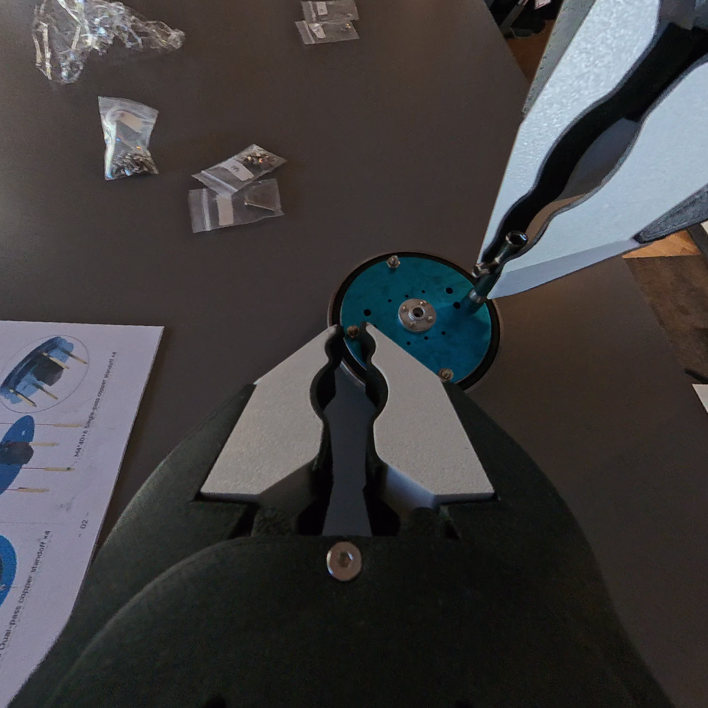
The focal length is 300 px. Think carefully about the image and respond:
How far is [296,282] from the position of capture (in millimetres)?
197

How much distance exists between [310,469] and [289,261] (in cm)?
16.5

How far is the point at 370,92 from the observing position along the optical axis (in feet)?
0.933

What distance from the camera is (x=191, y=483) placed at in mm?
67

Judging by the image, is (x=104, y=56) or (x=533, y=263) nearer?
(x=533, y=263)

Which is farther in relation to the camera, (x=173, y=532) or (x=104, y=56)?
(x=104, y=56)

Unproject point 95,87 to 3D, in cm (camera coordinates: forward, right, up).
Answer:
(27.4, -23.9, 24.6)

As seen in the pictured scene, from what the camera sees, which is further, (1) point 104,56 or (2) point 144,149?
(1) point 104,56

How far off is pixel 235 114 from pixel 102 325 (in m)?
0.218

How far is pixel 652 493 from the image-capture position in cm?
15.2

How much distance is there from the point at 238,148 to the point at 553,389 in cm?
29.6

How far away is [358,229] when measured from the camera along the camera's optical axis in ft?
0.710

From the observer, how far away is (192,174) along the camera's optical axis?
230 mm

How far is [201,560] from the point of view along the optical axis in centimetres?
5.0

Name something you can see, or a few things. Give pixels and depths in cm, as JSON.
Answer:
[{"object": "dark table", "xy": [344, 134], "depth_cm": 25.9}, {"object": "blue round disc", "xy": [421, 337], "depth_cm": 15.6}, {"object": "silver hub", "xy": [416, 314], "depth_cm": 15.9}, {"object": "crumpled empty plastic wrap", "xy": [95, 34], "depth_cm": 25.0}, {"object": "printed instruction sheet", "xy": [57, 460], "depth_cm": 15.0}]

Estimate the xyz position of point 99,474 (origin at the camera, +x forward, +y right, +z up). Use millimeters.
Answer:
(148, -127, -60)

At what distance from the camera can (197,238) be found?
20.9 cm

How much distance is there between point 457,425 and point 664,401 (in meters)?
0.178
